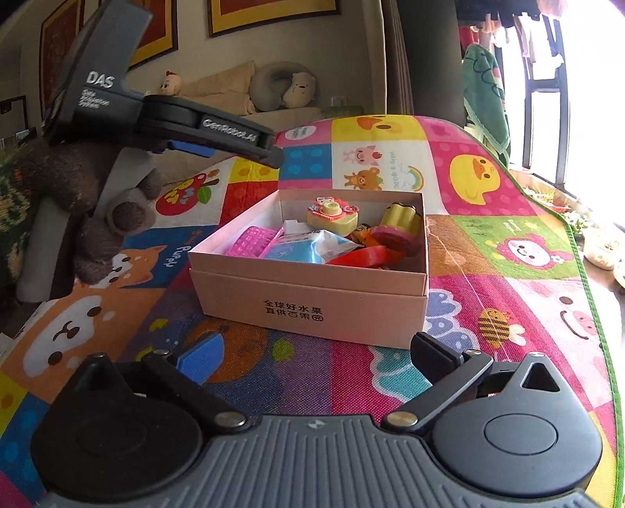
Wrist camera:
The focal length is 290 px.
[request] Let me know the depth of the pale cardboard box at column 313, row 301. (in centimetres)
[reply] 21.4 cm
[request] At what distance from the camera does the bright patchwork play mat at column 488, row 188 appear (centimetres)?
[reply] 49.3 cm
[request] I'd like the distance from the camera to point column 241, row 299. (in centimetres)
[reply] 23.9 cm
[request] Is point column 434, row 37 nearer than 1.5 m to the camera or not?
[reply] yes
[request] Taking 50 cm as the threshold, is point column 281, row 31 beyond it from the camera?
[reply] yes
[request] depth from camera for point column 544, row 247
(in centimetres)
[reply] 34.8 cm
